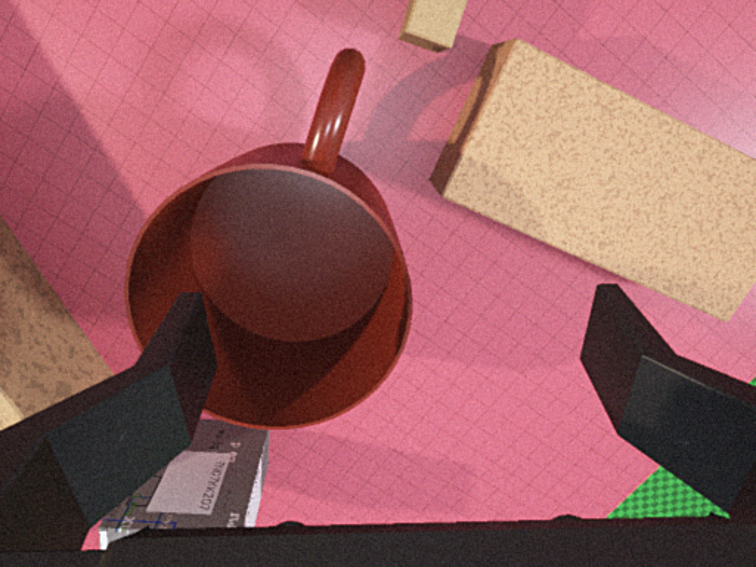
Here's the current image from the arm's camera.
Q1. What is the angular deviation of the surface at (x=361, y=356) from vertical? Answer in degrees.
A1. 1 degree

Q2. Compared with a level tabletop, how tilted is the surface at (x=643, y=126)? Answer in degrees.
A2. 0 degrees

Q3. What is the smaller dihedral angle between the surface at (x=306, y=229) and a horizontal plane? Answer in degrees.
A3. 0 degrees

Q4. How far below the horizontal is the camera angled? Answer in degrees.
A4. 70 degrees

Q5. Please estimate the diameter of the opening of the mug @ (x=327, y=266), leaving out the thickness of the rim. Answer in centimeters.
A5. 8.1 centimetres

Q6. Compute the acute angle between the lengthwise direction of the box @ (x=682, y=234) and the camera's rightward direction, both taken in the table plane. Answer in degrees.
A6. 24 degrees

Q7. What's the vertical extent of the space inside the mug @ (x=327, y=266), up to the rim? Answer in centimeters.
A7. 6.0 centimetres

